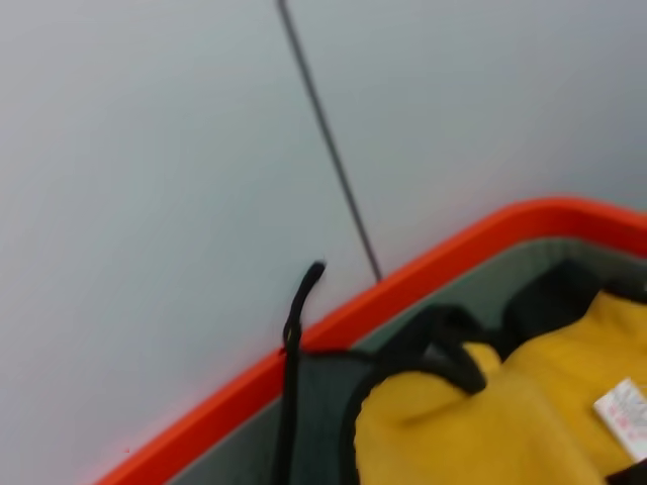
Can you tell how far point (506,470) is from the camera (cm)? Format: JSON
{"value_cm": 27.6}
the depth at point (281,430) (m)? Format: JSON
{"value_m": 0.366}
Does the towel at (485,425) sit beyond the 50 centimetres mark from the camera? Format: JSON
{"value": false}
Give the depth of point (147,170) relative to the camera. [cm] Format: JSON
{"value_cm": 30.0}
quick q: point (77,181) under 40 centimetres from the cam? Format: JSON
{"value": true}
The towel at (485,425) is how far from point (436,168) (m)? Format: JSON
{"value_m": 0.156}
